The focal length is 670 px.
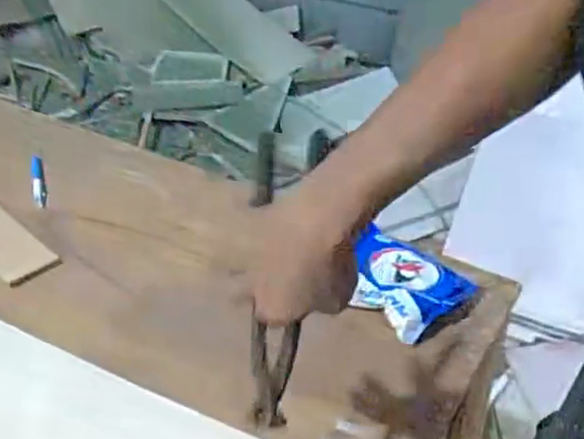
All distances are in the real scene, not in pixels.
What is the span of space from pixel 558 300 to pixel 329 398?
142.9 centimetres

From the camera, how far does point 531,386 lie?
66.73 inches

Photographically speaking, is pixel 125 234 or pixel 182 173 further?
pixel 182 173

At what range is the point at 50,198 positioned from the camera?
3.271ft

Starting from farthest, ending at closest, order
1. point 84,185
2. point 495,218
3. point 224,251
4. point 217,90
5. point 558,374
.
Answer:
point 217,90 → point 495,218 → point 558,374 → point 84,185 → point 224,251

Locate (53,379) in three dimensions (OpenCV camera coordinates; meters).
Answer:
(-0.215, 0.145, 0.609)

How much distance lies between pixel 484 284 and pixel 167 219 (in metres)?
0.440

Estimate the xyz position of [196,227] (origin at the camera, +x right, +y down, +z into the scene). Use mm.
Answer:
(-132, 11, 929)

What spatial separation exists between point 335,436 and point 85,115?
241.9 cm

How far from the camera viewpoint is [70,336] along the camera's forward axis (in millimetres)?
788

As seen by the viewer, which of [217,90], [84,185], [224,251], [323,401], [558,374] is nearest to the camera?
[323,401]

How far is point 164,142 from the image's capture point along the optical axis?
2.726 m

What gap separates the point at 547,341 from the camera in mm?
1803

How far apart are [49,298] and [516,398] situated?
1.272 m

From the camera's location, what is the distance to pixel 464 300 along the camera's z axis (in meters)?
0.779

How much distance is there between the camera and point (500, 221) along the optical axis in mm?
1878

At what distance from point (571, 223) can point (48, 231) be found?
1435 millimetres

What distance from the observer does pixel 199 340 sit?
0.784 m

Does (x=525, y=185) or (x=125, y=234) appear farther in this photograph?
(x=525, y=185)

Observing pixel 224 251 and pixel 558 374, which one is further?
pixel 558 374

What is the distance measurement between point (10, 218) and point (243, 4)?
79.56 inches

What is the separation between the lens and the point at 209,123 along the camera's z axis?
2.677 meters

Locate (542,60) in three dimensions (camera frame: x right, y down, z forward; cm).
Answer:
(14.7, -9.3, 39.2)
